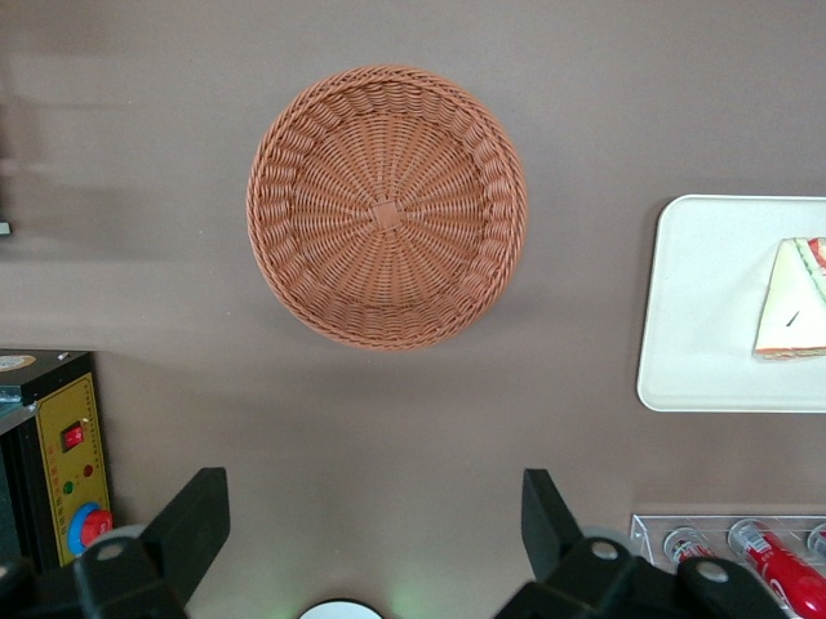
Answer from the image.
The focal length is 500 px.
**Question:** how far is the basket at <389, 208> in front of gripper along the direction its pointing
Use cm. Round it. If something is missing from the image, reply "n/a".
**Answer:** ~42 cm

